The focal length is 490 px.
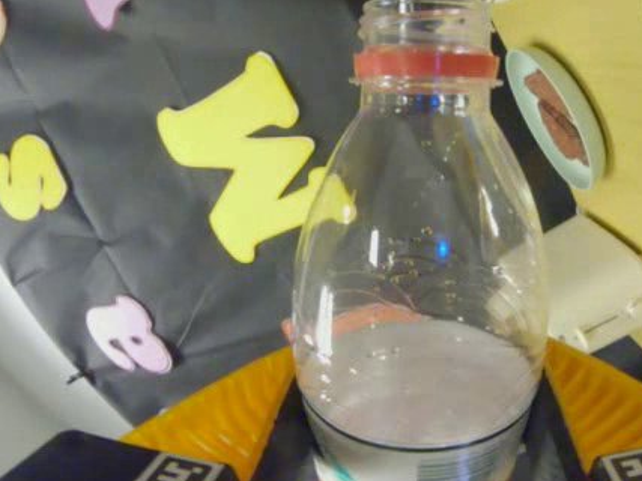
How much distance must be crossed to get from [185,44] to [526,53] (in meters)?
0.607

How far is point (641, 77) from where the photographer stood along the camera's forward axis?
32.1cm

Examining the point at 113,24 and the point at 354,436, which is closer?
the point at 354,436

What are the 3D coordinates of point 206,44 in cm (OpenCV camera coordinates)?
(-21.7, -38.6, 79.9)

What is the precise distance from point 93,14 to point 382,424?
40.66 inches

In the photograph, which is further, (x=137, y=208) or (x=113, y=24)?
(x=137, y=208)

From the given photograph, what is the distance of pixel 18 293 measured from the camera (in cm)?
124.9

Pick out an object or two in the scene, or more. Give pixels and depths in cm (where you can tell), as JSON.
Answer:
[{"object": "black cloth wall", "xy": [157, 39], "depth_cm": 82.0}, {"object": "clear plastic bottle", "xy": [420, 250]}, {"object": "cream box", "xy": [596, 281], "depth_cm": 49.7}, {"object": "small round dish", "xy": [557, 117], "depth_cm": 50.1}]

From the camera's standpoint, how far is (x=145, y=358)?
1.208 metres

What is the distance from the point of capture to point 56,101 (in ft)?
3.107

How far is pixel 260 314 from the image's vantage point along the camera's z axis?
1.033 m

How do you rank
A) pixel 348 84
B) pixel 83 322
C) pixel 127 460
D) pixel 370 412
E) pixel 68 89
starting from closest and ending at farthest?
1. pixel 127 460
2. pixel 370 412
3. pixel 348 84
4. pixel 68 89
5. pixel 83 322

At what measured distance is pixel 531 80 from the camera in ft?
1.736

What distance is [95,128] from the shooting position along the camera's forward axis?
94.7 cm

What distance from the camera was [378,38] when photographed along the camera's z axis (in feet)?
0.304

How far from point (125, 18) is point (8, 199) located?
2.140ft

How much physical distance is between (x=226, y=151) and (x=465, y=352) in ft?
2.761

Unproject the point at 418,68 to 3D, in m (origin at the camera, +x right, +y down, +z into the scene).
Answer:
(0.018, -0.037, 0.087)
